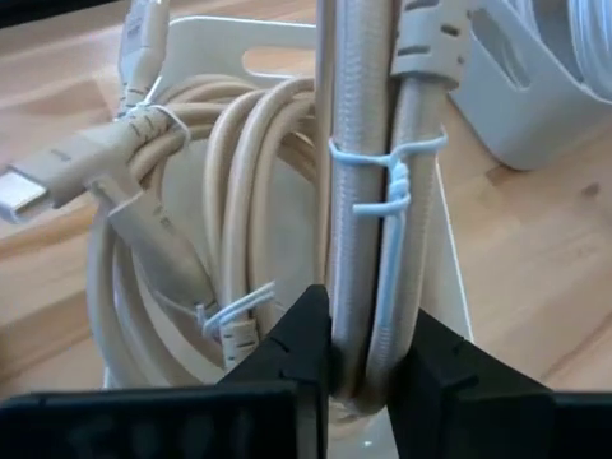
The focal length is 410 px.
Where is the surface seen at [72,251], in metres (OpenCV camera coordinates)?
(-0.124, 0.012, 0.222)

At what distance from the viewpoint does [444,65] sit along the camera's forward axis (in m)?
0.065

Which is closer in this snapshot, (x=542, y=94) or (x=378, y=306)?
(x=378, y=306)

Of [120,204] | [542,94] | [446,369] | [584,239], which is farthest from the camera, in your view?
[584,239]

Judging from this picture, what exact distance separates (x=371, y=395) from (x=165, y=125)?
101mm

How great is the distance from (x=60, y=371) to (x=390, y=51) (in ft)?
0.687

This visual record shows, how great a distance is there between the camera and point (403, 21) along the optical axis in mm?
65

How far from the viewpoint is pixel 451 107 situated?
0.301 metres

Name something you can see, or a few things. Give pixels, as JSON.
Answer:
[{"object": "beige coils", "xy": [182, 255]}]

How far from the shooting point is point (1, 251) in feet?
0.714

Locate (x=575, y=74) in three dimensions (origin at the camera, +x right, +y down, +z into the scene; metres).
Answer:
(0.175, -0.101, 0.261)

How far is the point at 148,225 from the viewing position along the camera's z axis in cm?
11.2

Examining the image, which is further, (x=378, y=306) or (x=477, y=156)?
(x=477, y=156)

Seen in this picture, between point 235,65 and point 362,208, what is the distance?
15.9cm

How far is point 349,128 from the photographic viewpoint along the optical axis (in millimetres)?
70

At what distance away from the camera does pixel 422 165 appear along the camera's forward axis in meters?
0.068

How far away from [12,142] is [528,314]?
1.053 ft

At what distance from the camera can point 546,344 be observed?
0.777 ft
